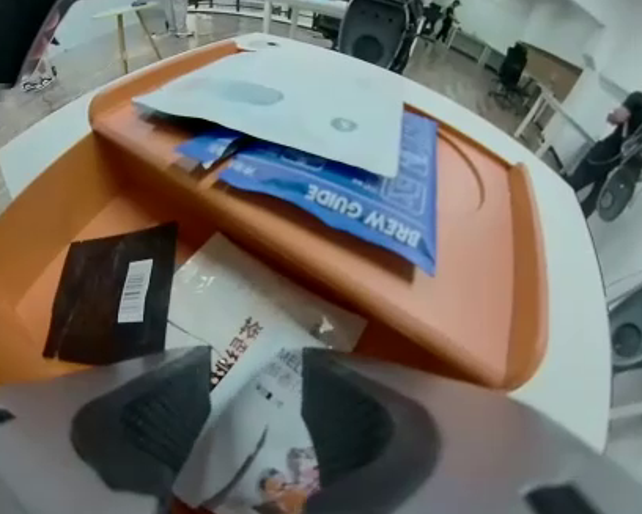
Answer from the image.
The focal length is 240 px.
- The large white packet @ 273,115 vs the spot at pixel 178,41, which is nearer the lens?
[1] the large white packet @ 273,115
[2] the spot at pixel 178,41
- 1
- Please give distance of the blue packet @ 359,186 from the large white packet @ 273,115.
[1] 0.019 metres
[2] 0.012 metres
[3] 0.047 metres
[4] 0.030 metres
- 3
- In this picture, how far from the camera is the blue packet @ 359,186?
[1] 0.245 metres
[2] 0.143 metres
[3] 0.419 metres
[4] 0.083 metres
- 4
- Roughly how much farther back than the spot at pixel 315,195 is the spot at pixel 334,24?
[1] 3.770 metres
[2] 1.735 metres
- 2
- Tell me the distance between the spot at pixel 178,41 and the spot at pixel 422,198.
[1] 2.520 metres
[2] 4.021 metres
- 2
